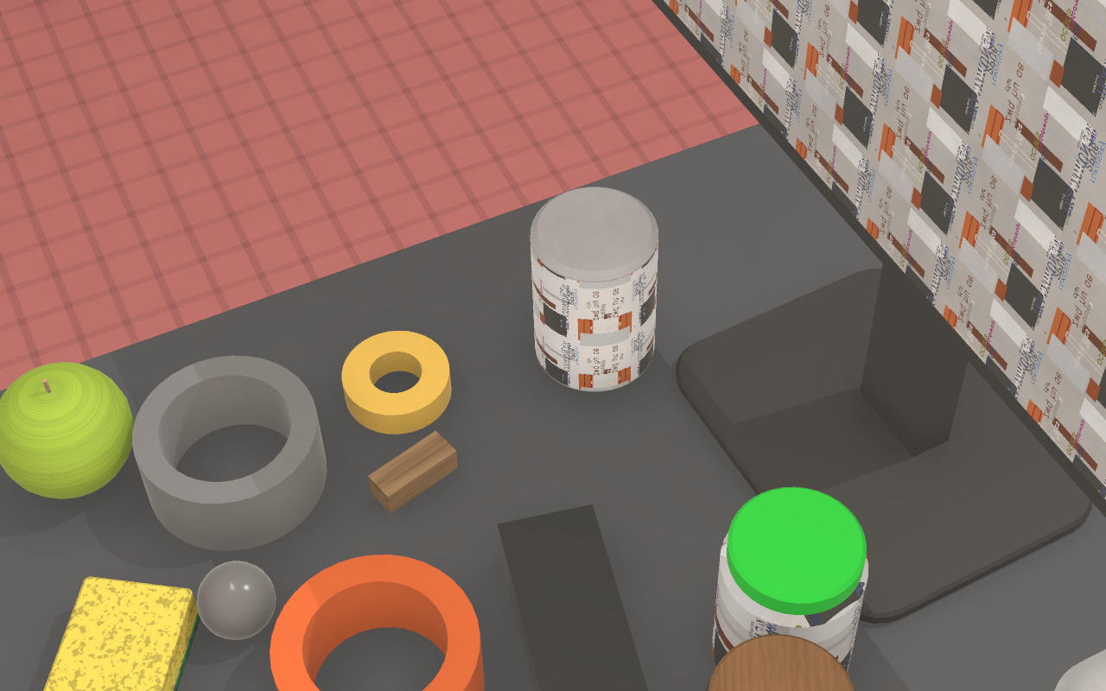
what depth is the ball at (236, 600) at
That's 97.8 cm.
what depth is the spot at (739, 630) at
That's 92.9 cm.
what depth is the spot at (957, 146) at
That's 86.9 cm.
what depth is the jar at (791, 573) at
That's 89.9 cm.
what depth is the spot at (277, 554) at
That's 104.3 cm.
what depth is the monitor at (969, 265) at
That's 90.3 cm.
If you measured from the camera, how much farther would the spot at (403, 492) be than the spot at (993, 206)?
The spot at (403, 492) is farther by 19.3 cm.
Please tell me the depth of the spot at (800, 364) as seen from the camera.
It's about 111.0 cm away.
